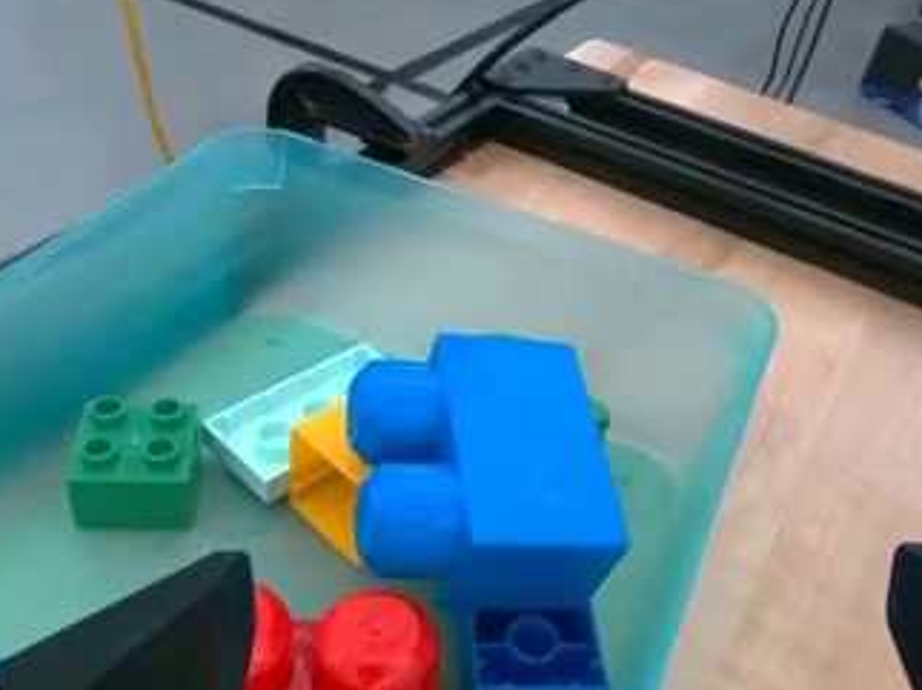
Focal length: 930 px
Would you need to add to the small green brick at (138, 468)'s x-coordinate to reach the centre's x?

Yes.

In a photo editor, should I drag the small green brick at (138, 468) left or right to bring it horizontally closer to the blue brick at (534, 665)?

Right.

